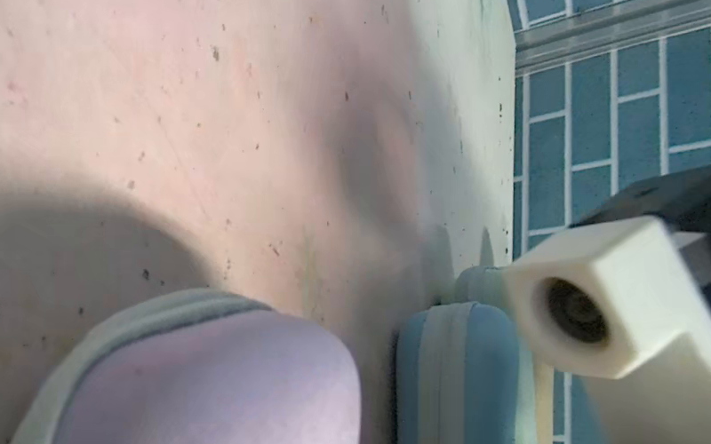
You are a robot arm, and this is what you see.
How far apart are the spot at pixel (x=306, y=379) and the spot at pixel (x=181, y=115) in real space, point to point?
Around 6.6 cm, point to point.

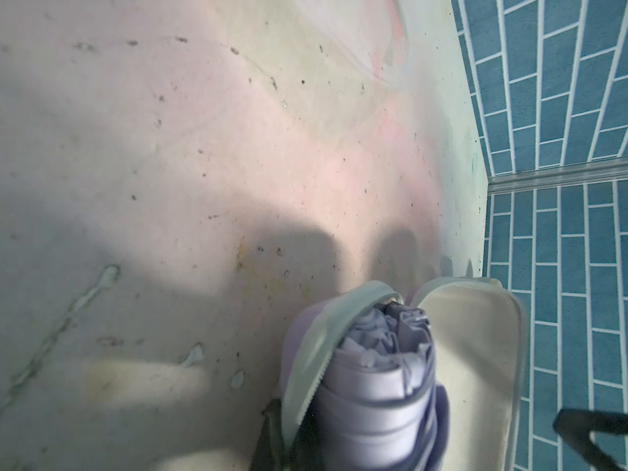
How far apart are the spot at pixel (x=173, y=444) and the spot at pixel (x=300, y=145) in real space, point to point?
Around 12.4 cm, point to point.

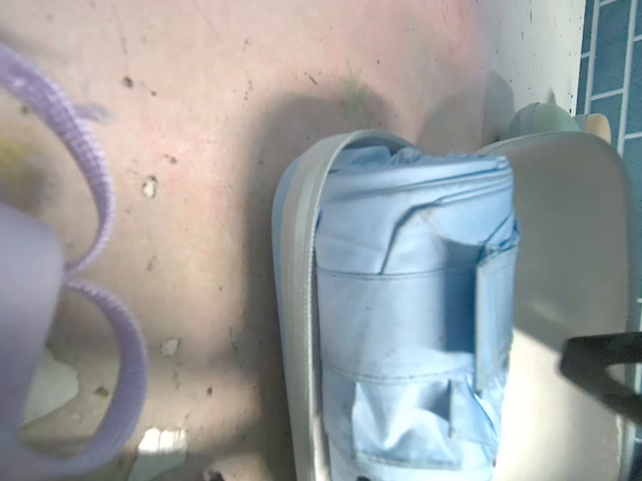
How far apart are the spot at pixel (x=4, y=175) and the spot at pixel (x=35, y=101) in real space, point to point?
Around 1.4 cm, point to point.

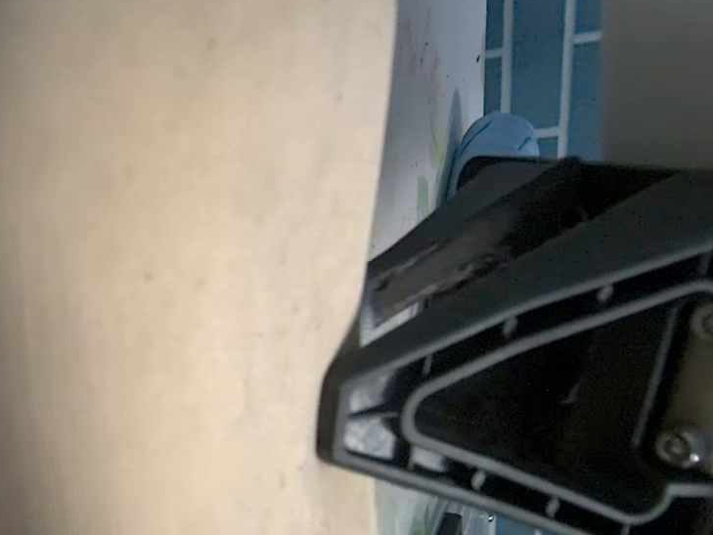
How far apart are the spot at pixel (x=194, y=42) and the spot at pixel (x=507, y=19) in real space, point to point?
Around 57.3 cm, point to point.

